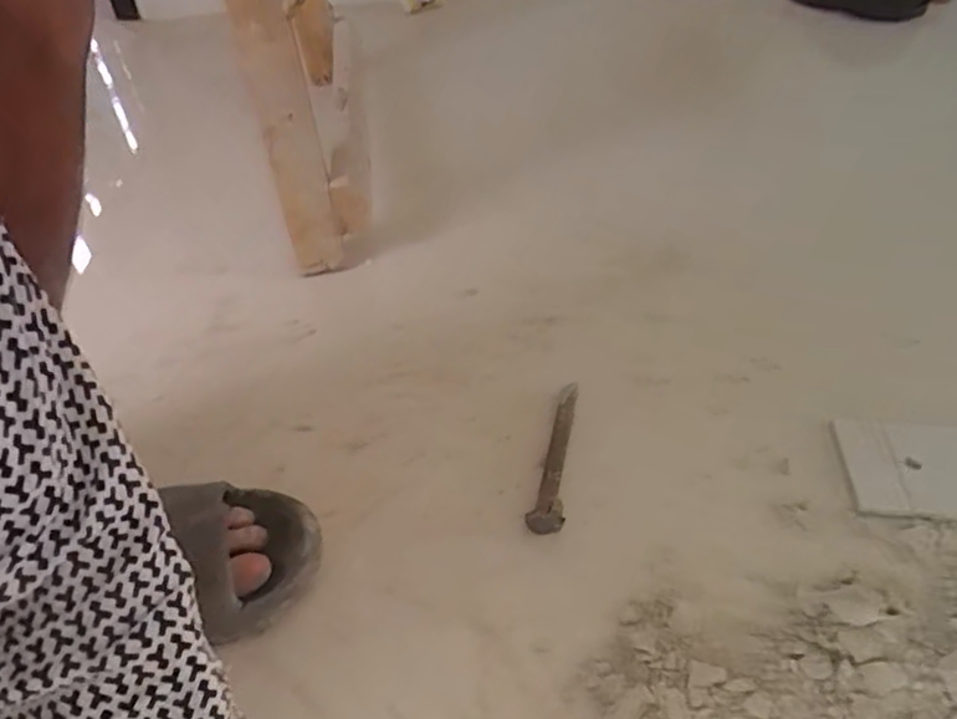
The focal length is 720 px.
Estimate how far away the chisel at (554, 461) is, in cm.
61.3
